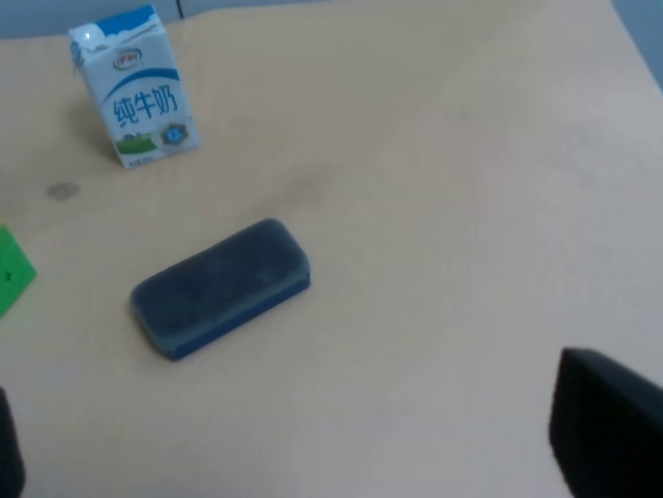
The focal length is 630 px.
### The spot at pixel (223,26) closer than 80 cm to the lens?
Yes.

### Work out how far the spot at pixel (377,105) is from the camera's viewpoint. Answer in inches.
About 21.4 in from the camera.

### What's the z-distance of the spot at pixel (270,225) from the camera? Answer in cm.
About 44.6 cm from the camera.

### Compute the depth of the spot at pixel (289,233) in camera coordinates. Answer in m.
About 0.445 m.

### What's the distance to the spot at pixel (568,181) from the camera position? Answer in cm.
Close to 49.0 cm.

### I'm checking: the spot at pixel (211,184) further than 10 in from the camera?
Yes.

